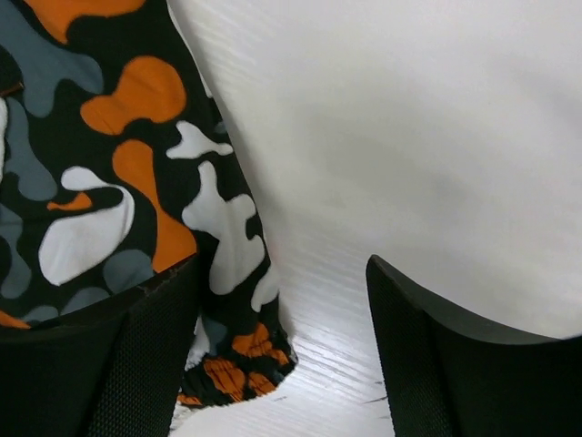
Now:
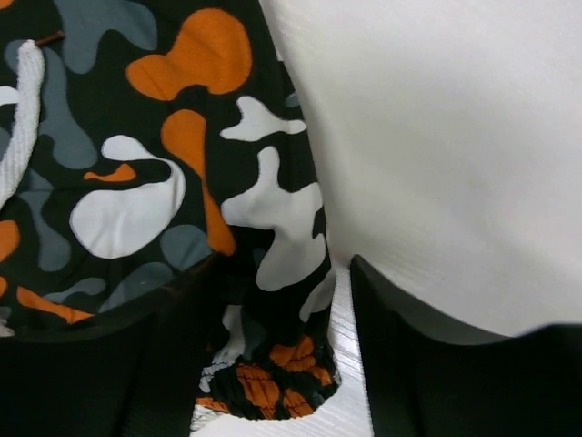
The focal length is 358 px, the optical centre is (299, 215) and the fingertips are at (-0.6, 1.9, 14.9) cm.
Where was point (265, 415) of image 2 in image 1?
[234, 399]
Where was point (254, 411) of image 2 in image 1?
[224, 398]
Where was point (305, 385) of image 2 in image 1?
[265, 366]
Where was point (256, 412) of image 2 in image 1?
[226, 398]
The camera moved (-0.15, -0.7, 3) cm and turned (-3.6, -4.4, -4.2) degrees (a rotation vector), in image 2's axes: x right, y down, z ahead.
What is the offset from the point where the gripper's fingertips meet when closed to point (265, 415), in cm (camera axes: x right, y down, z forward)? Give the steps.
Match in image 1: (234, 399)
Lens distortion: small
With the camera's turn undone = (234, 399) rotated by (3.6, 4.4, 4.2) degrees = (252, 365)
Parallax in y = 365 − 415 = -50 px
Pixels from centre = 365 − 215 = 150 px
Depth = (focal length × move down − pixels from centre × move ahead) / parallax = (358 × (-0.7) − 150 × 3) / (-50) = (-250.6 − 450) / (-50) = -700.6 / (-50) = 14.0 cm
Right of the camera = (x − centre x) × depth / focal length = (265 − 299) × 14.0 / 358 = -1.3 cm
Down from the camera = (y − centre y) × depth / focal length = (415 − 215) × 14.0 / 358 = 7.8 cm
Offset = (right, down, depth) − fingertips = (-1.3, 7.8, 14.0) − (-0.6, 1.9, 14.9) = (-0.7, 5.9, -0.9) cm
Between the fingers? no
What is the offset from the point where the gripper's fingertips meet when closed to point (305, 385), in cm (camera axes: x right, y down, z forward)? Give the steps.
Match in image 1: (265, 366)
Lens distortion: small
With the camera's turn undone = (265, 366) rotated by (3.6, 4.4, 4.2) degrees = (283, 338)
Parallax in y = 338 − 385 = -47 px
Pixels from centre = 338 − 215 = 123 px
Depth = (focal length × move down − pixels from centre × move ahead) / parallax = (358 × (-0.7) − 123 × 3) / (-47) = (-250.6 − 369) / (-47) = -619.6 / (-47) = 13.2 cm
Right of the camera = (x − centre x) × depth / focal length = (305 − 299) × 13.2 / 358 = 0.2 cm
Down from the camera = (y − centre y) × depth / focal length = (385 − 215) × 13.2 / 358 = 6.3 cm
Offset = (right, down, depth) − fingertips = (0.2, 6.3, 13.2) − (-0.6, 1.9, 14.9) = (0.8, 4.4, -1.7) cm
Between the fingers? maybe
